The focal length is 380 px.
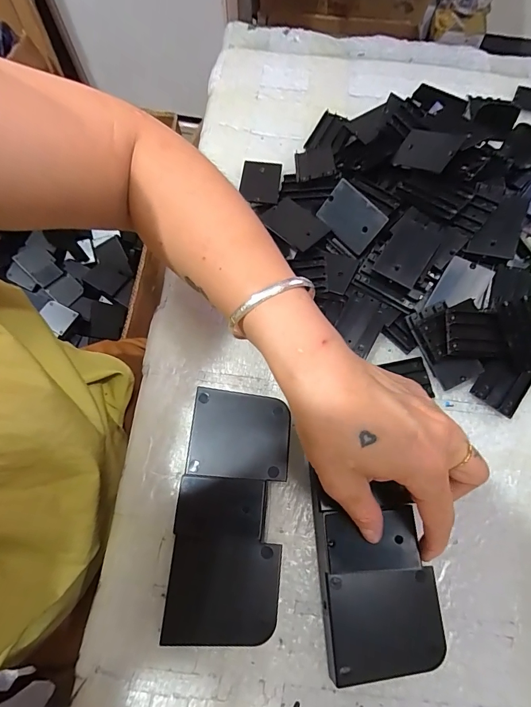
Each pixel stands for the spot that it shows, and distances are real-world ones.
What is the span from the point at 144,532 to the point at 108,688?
0.094 meters

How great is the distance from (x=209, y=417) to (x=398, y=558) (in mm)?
156

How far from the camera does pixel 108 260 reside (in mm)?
1013

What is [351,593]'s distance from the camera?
230 millimetres

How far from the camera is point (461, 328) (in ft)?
0.956

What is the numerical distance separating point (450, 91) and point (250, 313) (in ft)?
1.246

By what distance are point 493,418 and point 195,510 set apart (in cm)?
23.9

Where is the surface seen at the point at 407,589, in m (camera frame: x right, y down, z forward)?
(0.092, 0.155, 0.229)

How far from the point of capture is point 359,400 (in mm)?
188

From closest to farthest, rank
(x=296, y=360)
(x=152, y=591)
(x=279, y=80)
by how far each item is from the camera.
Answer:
(x=296, y=360) → (x=152, y=591) → (x=279, y=80)

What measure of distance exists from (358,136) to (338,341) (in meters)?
0.269

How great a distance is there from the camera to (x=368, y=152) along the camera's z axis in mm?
372

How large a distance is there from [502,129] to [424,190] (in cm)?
12.5

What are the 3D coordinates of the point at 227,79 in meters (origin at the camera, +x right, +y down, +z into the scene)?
(-0.039, -0.282, 0.437)

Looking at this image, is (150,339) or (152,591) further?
(150,339)

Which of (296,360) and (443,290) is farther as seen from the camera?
(443,290)

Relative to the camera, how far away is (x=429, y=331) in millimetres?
296

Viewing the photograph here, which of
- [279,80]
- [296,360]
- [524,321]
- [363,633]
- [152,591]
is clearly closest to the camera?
[296,360]

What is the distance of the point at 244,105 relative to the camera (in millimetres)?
429

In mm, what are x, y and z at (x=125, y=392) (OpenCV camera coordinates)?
(-149, 46, 410)

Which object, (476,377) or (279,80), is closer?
(476,377)

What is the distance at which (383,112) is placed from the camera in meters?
0.380

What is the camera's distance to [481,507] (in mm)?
265
